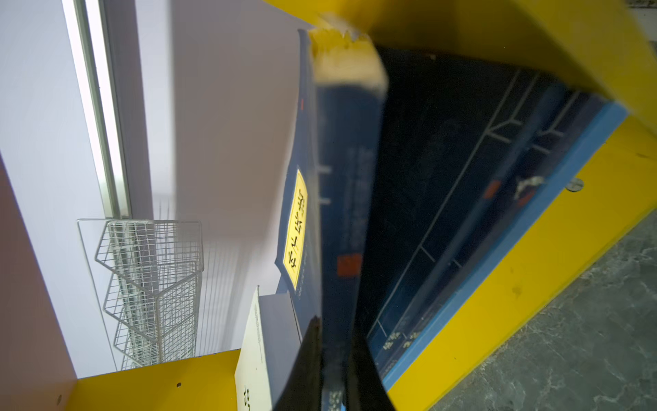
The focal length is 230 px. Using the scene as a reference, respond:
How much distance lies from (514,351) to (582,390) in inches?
1.67

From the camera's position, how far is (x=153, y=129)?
0.345m

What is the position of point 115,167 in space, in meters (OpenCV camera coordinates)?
(-0.305, -0.040, 0.324)

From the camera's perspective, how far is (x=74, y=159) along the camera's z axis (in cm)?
31.0

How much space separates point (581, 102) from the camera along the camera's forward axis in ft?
0.226

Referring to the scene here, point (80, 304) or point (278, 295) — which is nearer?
point (278, 295)

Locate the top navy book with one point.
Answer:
(342, 178)

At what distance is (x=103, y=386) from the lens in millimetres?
330

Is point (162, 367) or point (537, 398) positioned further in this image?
point (162, 367)

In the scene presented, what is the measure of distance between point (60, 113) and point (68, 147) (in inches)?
1.61

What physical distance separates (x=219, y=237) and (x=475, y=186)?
1.674ft

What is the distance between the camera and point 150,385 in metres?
0.347

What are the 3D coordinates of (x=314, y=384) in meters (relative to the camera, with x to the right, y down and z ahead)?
(-0.005, 0.046, 0.061)

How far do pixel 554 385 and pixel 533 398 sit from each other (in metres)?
0.022

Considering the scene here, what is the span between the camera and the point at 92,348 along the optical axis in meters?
0.506

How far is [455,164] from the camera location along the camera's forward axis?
92mm

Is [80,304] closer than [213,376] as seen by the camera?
No

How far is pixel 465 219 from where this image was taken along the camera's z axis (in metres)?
0.089
